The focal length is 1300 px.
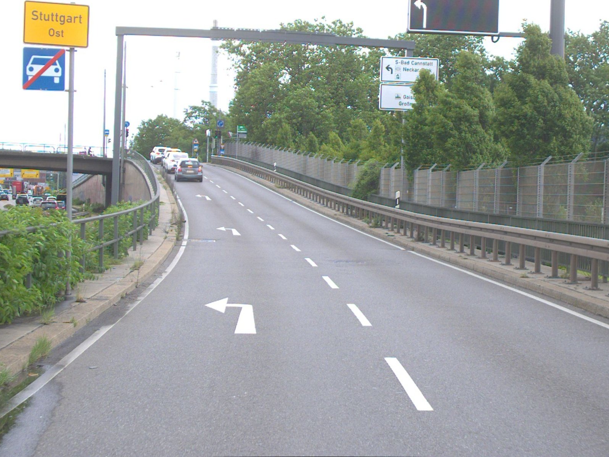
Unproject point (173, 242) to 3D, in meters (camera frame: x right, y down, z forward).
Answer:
(-3.48, 0.36, 34.71)

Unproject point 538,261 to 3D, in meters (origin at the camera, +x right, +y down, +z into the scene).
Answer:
(5.07, 0.72, 28.32)

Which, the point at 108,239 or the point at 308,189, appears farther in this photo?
the point at 308,189

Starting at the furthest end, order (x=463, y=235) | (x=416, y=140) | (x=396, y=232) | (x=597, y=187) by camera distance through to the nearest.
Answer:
(x=416, y=140), (x=396, y=232), (x=463, y=235), (x=597, y=187)

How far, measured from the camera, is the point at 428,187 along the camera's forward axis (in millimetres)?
44866

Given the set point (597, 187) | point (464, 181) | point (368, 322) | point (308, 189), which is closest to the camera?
point (368, 322)

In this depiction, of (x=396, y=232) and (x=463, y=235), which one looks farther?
(x=396, y=232)

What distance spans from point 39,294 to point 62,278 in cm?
244

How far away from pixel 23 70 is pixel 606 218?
11.2 metres

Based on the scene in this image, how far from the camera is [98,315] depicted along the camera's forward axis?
15600 millimetres

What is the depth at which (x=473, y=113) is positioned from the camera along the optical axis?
123ft

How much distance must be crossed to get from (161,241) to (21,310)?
67.0 feet

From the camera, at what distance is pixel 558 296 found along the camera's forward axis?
813 inches

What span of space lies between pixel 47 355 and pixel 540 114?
19389mm

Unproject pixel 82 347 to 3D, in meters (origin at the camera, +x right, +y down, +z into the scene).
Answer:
(-2.26, 1.21, 13.30)

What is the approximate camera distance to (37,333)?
1349cm

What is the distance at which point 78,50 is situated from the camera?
59.0 feet

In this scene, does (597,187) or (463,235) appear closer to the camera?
(597,187)

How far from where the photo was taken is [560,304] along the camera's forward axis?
19224mm

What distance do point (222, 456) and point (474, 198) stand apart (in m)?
29.5

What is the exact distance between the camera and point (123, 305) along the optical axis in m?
17.9

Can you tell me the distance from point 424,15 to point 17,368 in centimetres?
2408

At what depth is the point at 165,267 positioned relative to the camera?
25836 millimetres
